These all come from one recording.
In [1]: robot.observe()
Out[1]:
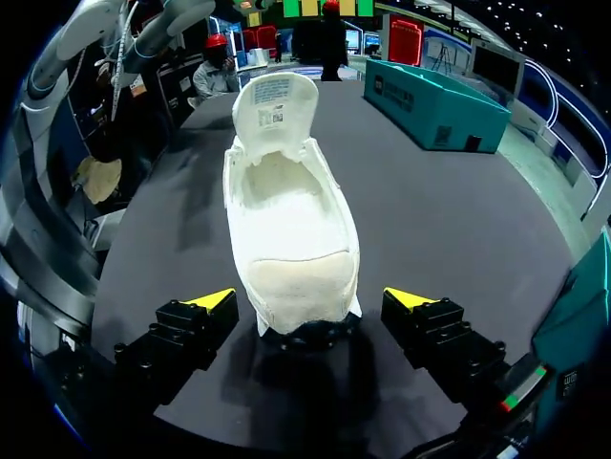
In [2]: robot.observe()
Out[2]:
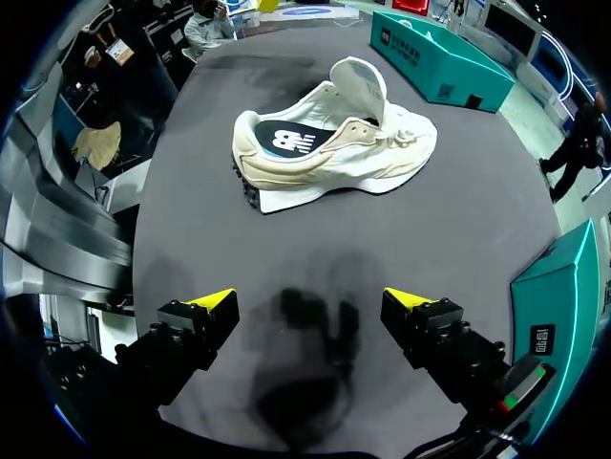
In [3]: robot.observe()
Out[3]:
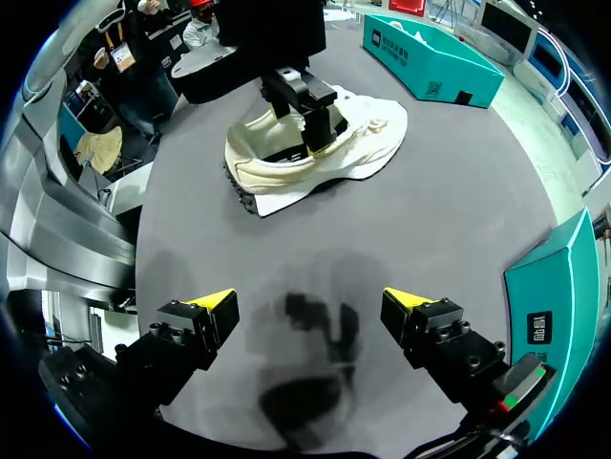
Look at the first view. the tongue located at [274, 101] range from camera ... 145 mm
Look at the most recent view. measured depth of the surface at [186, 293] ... 238 mm
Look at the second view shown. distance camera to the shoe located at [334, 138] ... 172 mm
